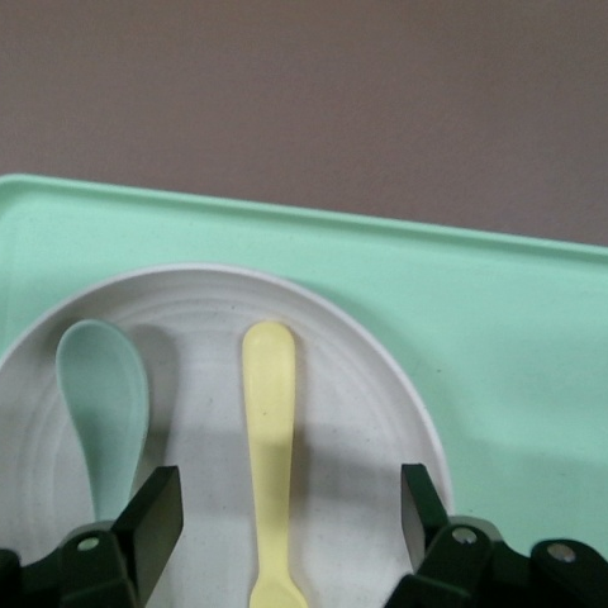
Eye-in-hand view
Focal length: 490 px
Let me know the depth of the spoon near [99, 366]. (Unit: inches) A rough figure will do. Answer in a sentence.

In this image, the depth of the spoon near [99, 366] is roughly 8 inches.

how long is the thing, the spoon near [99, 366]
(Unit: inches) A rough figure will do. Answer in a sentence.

The estimate for the length of the spoon near [99, 366] is 3 inches.

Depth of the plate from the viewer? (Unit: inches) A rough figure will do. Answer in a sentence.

As far as I can tell, the plate is 8 inches from the camera.

